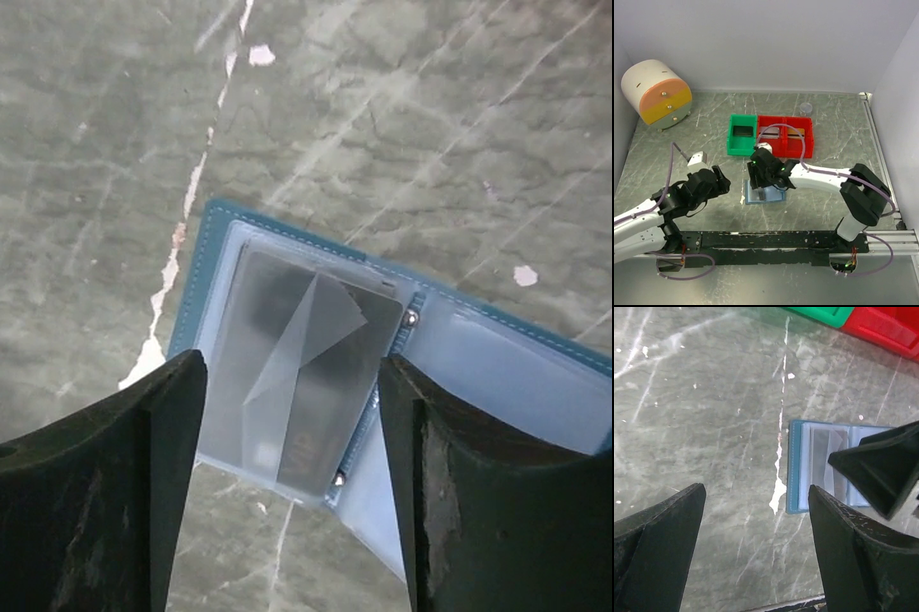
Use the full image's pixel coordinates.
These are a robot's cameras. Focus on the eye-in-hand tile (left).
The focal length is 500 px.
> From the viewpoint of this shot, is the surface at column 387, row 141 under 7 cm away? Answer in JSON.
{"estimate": false}
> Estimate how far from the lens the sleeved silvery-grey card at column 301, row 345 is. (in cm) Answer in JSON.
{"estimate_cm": 17.7}
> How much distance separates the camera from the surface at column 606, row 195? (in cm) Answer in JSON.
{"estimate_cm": 15.0}
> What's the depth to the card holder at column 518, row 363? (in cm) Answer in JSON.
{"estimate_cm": 16.7}
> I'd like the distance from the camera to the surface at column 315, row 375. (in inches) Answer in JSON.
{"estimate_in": 7.1}
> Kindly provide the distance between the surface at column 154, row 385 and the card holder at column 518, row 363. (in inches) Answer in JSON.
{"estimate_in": 4.6}
